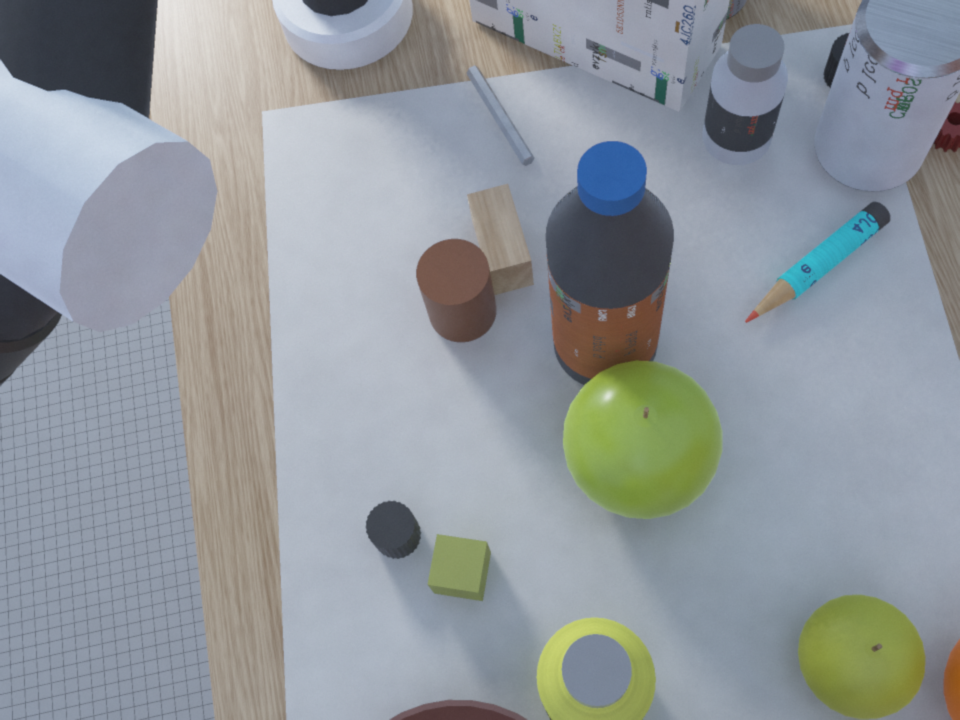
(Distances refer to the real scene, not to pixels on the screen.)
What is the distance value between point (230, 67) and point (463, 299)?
0.274 metres

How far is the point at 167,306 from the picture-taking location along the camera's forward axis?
1.467 m

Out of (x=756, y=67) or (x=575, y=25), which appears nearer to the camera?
(x=756, y=67)

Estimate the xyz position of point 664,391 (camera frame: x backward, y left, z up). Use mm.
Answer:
(-553, -93, -16)

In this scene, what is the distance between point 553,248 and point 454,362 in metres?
0.151

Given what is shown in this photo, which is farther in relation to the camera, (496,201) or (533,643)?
(496,201)

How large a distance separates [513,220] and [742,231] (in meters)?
0.142

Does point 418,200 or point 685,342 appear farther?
point 418,200

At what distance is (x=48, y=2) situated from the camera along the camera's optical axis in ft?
1.152

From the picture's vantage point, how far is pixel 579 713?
48.4 centimetres

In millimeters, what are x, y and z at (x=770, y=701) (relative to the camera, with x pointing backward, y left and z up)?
(-565, -150, -176)

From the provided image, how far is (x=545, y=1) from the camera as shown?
26.70 inches

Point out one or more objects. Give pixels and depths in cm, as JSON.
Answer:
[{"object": "marker", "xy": [824, 257], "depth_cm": 63.7}, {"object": "cylinder", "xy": [457, 289], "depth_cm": 60.9}]

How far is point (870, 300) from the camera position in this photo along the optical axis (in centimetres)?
64.2

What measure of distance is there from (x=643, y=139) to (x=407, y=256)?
168 mm

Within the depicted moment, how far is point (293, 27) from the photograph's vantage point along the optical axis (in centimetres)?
71.6

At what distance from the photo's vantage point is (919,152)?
631mm

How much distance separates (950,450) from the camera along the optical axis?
60.5 cm
